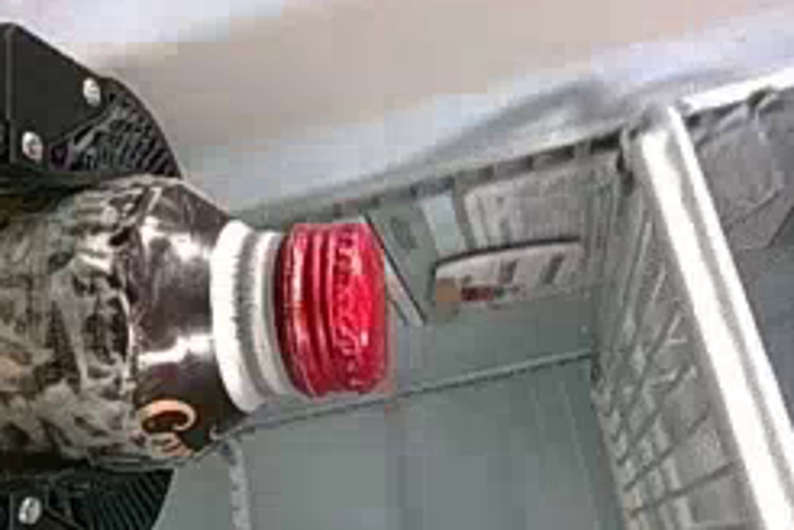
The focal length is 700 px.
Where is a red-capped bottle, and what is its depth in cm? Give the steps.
Location: (66, 328)
Opposite edges: (102, 186), (106, 464)
Size in pixels = √((106 − 102)² + (464 − 186)²) = 278 px
Real size ≈ 5.6 cm
Distance from the camera = focal length × real size ÷ size in pixels = 700 × 5.6 ÷ 278 = 14.1 cm
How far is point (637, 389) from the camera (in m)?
0.341
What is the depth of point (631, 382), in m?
0.363
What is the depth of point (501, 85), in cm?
20.9
